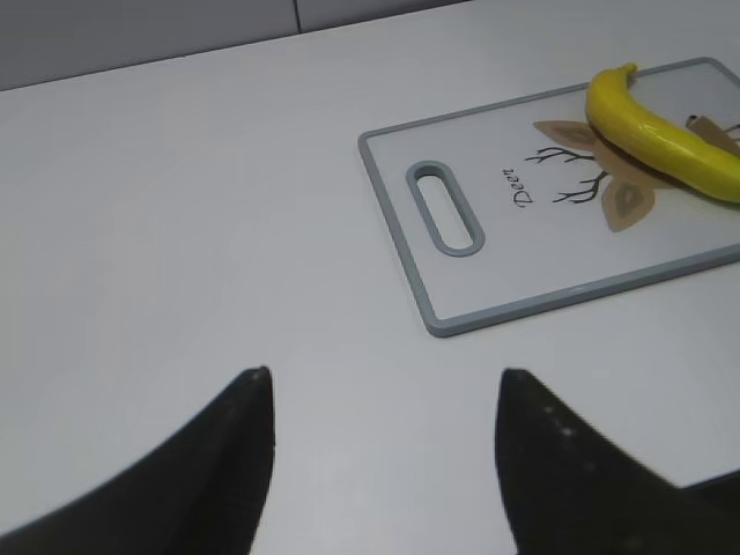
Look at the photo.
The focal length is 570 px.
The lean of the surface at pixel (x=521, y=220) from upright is 89°.
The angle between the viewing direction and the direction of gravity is 37°.
